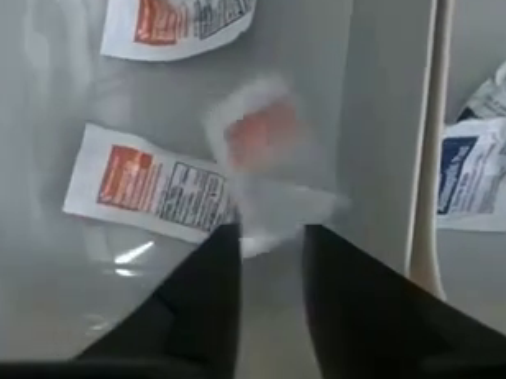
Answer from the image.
the smaller curled packet at pixel x=273, y=163 how wide
[centimeters]
3.4 cm
What would the smaller curled packet at pixel x=273, y=163 measure tip to tip? [centimeters]
5.8 cm
How far is the larger antibiotic ointment packet at pixel x=160, y=30 away from the smaller curled packet at pixel x=273, y=163? [centimeters]
6.1 cm
What is the distance between the camera and the larger antibiotic ointment packet at pixel x=160, y=30? [centimeters]
18.0 cm
